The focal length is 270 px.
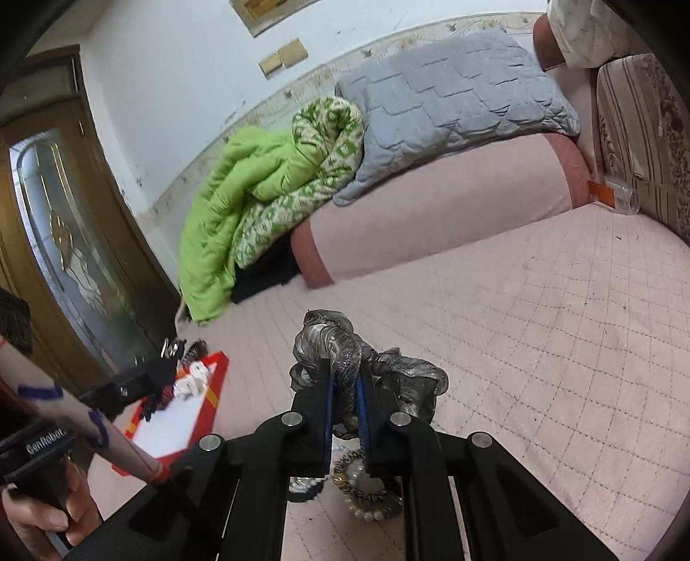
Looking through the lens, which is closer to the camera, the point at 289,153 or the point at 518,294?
the point at 518,294

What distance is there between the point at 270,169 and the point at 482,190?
0.542 meters

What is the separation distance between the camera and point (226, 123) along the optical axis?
781 millimetres

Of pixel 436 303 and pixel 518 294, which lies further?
pixel 436 303

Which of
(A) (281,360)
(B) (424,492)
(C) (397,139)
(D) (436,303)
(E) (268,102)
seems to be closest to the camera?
(B) (424,492)

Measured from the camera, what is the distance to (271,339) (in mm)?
527

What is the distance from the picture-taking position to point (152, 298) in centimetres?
108.1

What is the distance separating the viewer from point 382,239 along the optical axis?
58.1 cm

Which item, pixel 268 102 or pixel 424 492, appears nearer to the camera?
pixel 424 492

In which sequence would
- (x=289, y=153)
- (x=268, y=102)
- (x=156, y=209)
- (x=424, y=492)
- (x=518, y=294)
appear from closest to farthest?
(x=424, y=492)
(x=518, y=294)
(x=289, y=153)
(x=268, y=102)
(x=156, y=209)

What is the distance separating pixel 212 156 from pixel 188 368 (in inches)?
32.50

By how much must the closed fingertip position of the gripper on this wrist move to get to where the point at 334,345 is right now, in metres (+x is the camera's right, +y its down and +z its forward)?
(-0.004, -0.013, 0.001)

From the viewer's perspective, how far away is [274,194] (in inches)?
26.02

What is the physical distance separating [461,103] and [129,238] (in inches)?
57.22

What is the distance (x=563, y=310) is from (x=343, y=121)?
575 millimetres

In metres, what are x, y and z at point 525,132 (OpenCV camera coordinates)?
(0.419, -0.376, 0.402)

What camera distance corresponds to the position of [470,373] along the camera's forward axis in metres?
0.252

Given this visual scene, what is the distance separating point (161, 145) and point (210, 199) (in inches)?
20.95

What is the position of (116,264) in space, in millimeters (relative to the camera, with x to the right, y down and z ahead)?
(-1067, -160, 919)

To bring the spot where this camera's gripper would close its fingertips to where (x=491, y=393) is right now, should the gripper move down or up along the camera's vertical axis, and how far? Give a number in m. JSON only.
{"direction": "down", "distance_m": 0.058}

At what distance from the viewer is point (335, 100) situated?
0.506 metres

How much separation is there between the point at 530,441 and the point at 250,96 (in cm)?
112.0

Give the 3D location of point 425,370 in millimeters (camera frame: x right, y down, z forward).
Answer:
(43, 37, 127)

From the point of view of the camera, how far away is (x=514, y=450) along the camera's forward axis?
0.159 metres

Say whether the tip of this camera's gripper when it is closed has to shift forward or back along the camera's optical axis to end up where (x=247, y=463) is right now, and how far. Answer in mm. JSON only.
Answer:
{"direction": "back", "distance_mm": 73}

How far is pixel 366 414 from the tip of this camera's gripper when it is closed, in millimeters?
46

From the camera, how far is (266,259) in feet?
2.446
